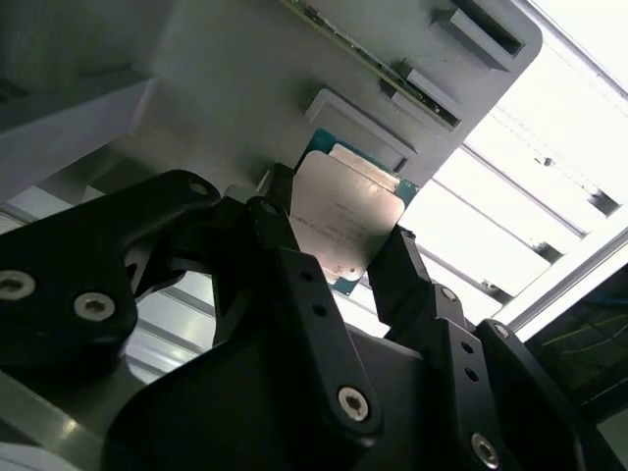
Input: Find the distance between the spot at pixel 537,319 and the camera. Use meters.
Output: 0.257m, roughly.
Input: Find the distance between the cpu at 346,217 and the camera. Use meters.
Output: 0.144m, roughly.
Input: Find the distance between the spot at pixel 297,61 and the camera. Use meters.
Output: 0.179m, roughly.
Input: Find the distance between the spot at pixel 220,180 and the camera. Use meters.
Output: 0.209m, roughly.
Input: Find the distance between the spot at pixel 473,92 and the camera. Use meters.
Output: 0.183m, roughly.
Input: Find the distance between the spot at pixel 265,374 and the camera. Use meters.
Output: 0.069m, roughly.
